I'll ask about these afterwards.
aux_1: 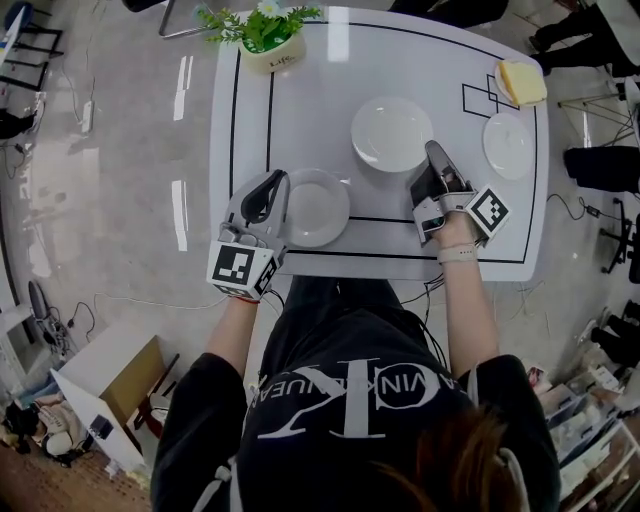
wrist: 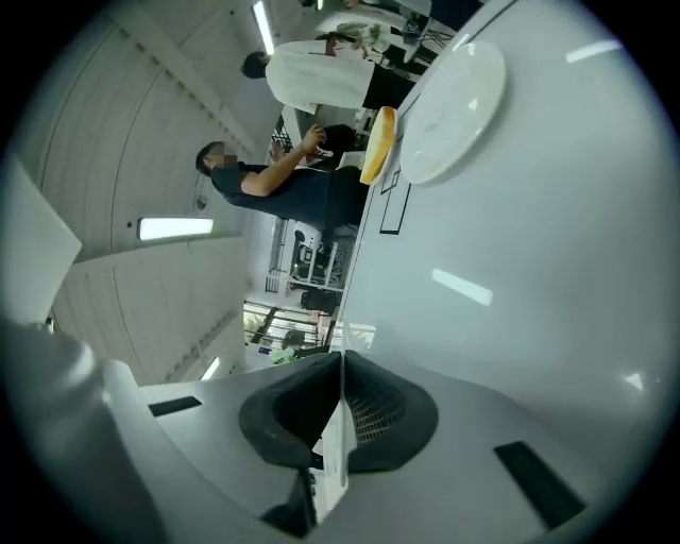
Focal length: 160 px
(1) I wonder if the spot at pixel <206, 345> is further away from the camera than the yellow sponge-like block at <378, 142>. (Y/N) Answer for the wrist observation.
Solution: Y
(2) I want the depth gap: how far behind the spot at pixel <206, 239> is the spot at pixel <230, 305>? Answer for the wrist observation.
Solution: 1.399 metres
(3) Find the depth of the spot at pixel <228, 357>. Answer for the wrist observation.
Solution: 3.381 metres
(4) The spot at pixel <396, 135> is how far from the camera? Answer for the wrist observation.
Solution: 0.218 metres
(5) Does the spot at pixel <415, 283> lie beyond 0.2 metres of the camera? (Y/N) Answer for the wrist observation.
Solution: N
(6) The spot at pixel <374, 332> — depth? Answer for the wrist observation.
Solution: 0.191 metres
